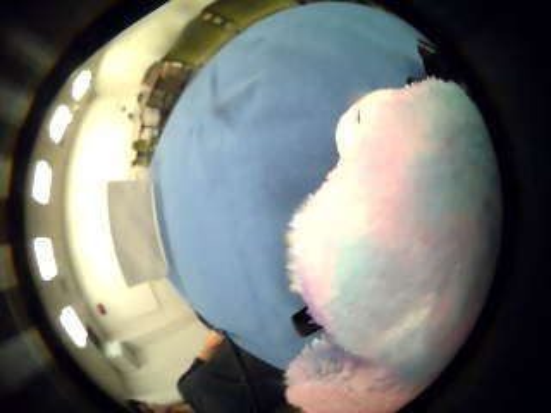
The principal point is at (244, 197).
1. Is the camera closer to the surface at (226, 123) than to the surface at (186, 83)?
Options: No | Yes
Yes
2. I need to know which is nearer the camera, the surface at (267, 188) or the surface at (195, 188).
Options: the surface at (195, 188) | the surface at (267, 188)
the surface at (267, 188)
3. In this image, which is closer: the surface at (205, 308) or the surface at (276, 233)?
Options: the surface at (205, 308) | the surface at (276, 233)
the surface at (276, 233)
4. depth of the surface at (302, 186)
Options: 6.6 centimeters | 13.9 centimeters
6.6 centimeters
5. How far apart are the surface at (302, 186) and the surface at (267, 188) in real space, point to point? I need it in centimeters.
2.1 centimeters
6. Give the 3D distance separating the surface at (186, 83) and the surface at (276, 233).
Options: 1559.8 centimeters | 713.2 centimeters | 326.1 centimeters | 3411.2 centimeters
326.1 centimeters
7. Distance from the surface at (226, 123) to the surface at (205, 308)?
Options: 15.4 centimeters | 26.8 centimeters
26.8 centimeters
